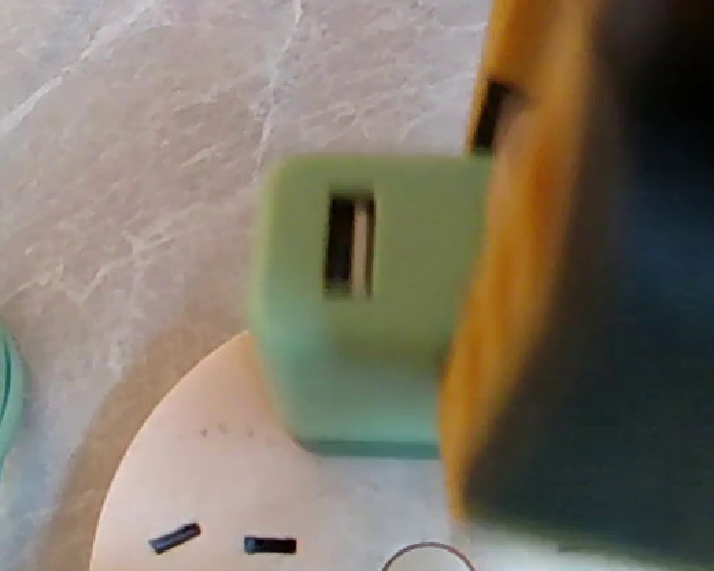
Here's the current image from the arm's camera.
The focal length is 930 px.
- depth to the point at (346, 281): 99 mm.
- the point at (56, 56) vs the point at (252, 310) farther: The point at (56, 56).
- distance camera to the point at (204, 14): 236 mm.
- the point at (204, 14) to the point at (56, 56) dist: 42 mm.
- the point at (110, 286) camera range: 192 mm.
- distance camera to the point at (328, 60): 225 mm.
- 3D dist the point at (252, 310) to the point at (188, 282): 95 mm.
